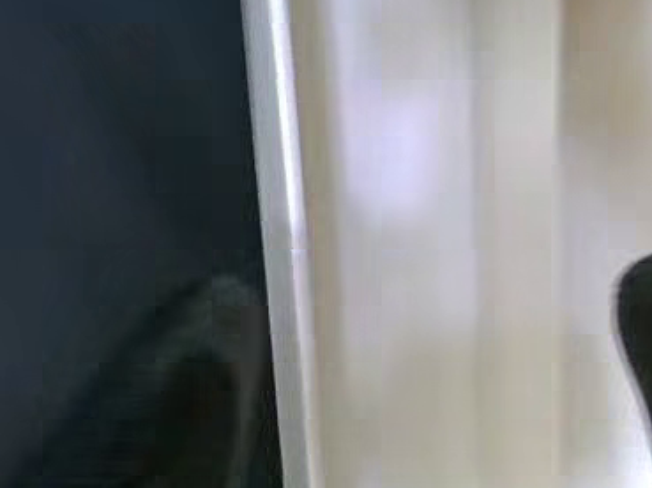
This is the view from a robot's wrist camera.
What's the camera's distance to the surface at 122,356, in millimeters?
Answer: 76 mm
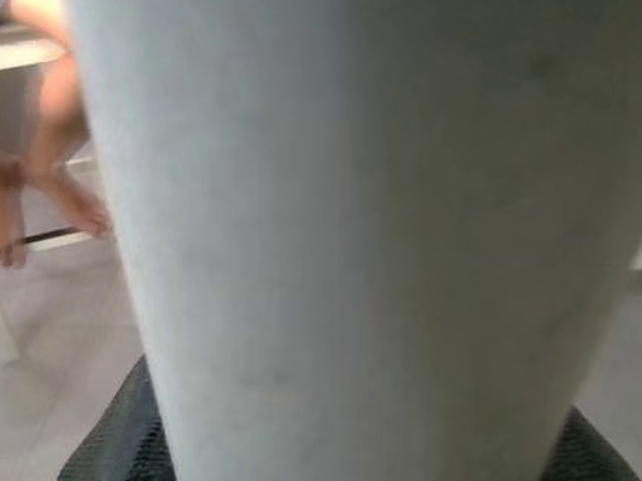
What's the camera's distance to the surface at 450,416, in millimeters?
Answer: 57 mm
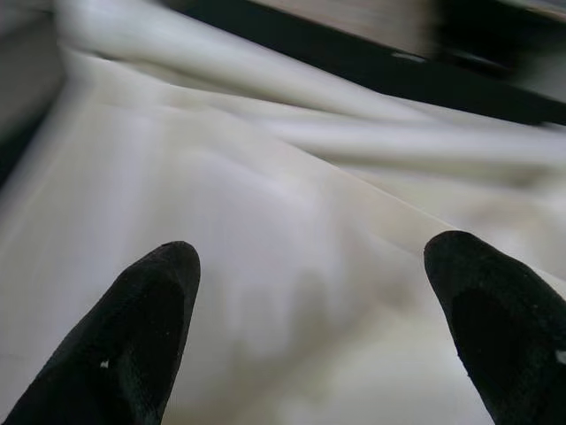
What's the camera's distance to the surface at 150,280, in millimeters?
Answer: 73 mm
